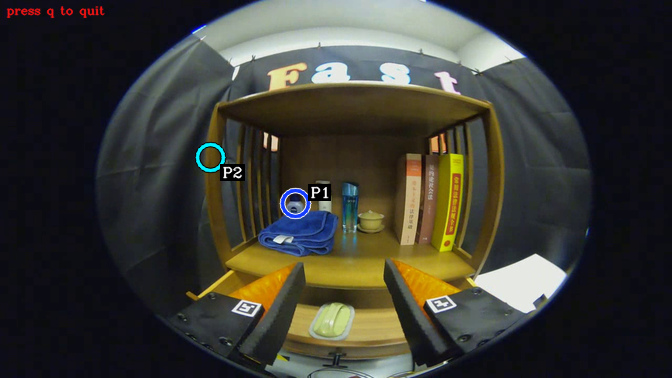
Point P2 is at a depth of 25.9 centimeters.
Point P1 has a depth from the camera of 58.2 centimeters.
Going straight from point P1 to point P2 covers 35.7 centimeters.
